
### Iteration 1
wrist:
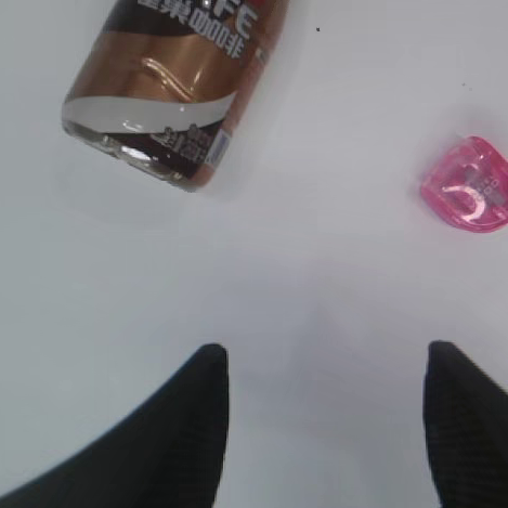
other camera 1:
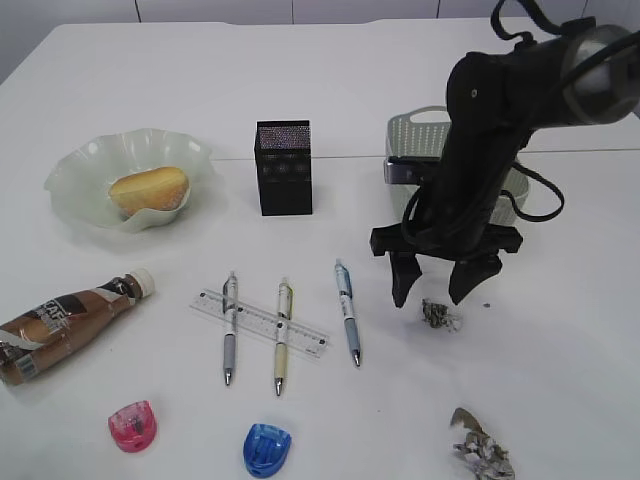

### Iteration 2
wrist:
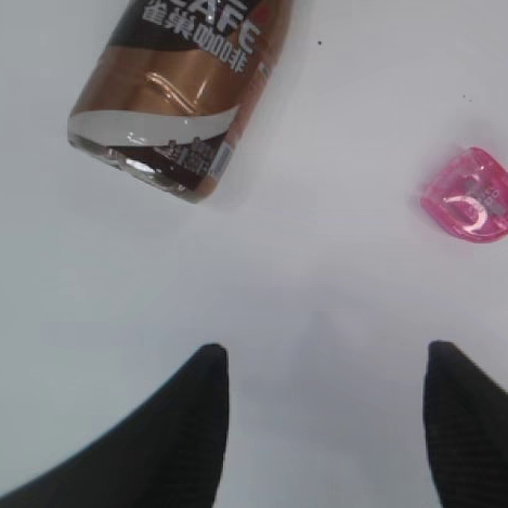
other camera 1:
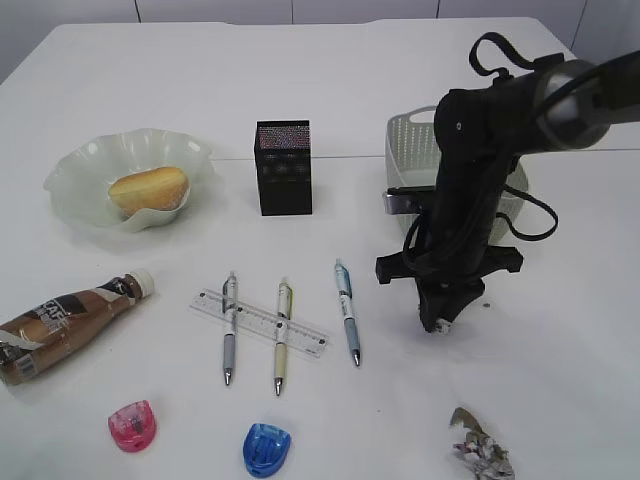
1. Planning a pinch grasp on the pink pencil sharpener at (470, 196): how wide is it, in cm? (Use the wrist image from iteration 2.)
Approximately 4 cm

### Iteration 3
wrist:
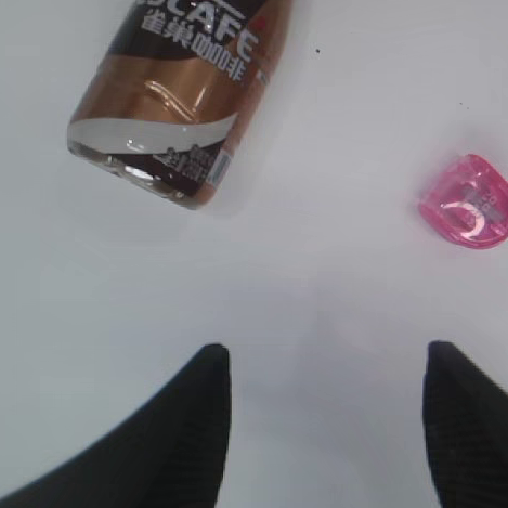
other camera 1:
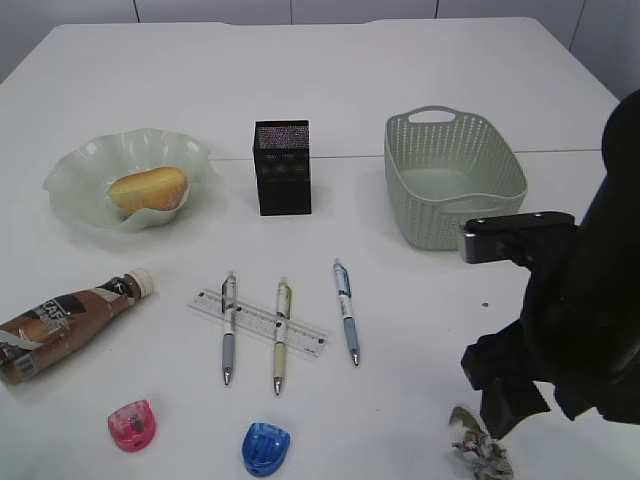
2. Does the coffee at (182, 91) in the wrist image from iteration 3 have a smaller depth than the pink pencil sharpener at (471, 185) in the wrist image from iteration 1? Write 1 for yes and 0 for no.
1
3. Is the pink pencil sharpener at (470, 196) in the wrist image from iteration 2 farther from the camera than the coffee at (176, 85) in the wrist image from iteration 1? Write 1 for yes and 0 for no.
1
